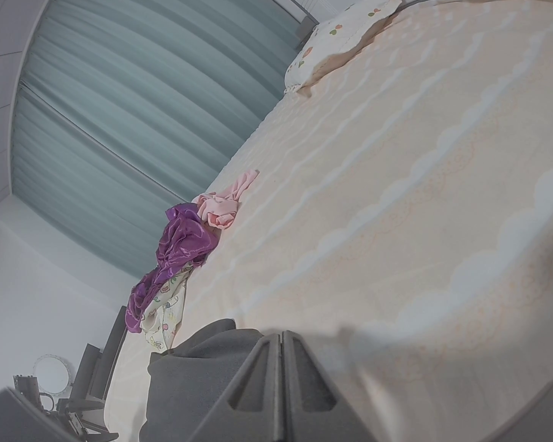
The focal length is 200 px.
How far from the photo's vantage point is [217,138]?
146.4 centimetres

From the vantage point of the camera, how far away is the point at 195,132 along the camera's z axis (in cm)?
142.5

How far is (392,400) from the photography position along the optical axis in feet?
0.185

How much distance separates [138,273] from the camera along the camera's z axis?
7.496 ft

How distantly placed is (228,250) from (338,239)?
20.6cm

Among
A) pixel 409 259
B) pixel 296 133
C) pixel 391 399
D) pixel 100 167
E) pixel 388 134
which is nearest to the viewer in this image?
pixel 391 399

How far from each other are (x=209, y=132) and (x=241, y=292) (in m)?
1.531

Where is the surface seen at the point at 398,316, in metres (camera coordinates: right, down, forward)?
(0.059, 0.045, 0.079)

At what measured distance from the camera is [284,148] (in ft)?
1.248

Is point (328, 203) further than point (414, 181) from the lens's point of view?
Yes

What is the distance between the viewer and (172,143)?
4.770 ft

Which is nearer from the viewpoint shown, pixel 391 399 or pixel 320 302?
pixel 391 399

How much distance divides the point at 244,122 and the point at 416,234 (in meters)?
1.556

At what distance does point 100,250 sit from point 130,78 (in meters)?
2.109

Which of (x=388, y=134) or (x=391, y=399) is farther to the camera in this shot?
(x=388, y=134)

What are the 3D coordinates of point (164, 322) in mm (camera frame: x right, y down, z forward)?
(-209, 185, 306)

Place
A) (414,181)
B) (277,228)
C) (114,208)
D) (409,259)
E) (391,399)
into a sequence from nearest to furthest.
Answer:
(391,399) → (409,259) → (414,181) → (277,228) → (114,208)

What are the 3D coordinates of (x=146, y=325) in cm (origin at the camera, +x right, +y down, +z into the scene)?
(-26.5, 20.8, 31.9)

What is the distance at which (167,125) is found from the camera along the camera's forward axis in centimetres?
136.5

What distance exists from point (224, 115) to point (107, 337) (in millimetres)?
2962

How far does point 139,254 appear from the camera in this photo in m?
2.101

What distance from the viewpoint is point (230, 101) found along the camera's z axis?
52.04 inches

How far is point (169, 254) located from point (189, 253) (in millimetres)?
70
